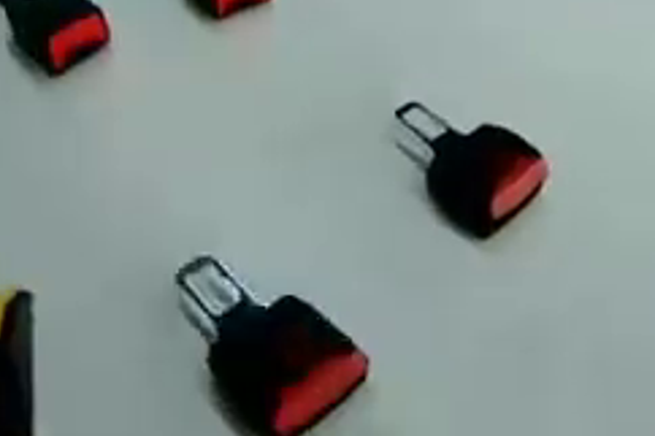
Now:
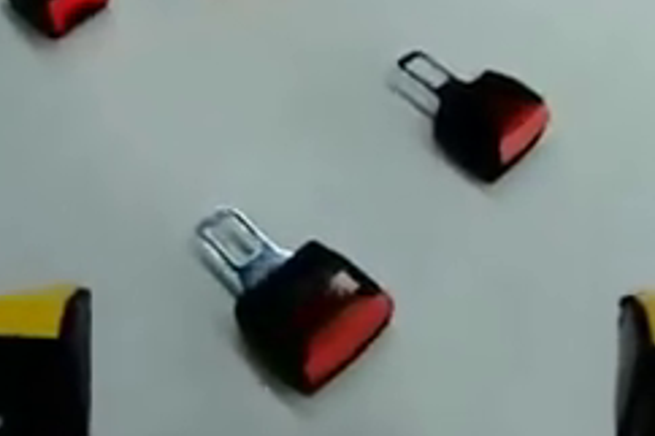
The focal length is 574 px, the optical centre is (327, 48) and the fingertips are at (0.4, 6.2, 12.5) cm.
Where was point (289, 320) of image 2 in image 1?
[261, 372]
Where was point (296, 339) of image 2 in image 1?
[267, 392]
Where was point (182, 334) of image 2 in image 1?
[160, 383]
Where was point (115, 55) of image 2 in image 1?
[114, 95]
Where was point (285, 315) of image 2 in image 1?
[257, 367]
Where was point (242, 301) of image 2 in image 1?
[215, 351]
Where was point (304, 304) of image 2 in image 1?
[277, 357]
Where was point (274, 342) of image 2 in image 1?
[246, 393]
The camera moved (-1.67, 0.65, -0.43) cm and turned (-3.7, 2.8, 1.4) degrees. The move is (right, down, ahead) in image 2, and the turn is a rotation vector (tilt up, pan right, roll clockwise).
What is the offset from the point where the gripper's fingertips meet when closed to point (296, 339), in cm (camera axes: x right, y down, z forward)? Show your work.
In image 1: (267, 392)
Lens distortion: too large to triangulate
Depth ≈ 19.0 cm
Right of the camera ≈ -1.2 cm
Down from the camera ≈ 10.6 cm
From the fingertips = (right, down, depth) - fingertips = (-1.2, 10.6, 19.0) - (0.4, 6.2, 12.5) = (-1.6, 4.4, 6.5) cm
Between the fingers? no
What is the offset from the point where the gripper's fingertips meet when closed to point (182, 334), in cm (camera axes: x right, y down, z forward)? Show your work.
In image 1: (160, 383)
Lens distortion: too large to triangulate
Depth ≈ 21.0 cm
Right of the camera ≈ -6.0 cm
Down from the camera ≈ 11.8 cm
From the fingertips = (right, down, depth) - fingertips = (-6.0, 11.8, 21.0) - (0.4, 6.2, 12.5) = (-6.4, 5.6, 8.5) cm
Between the fingers? no
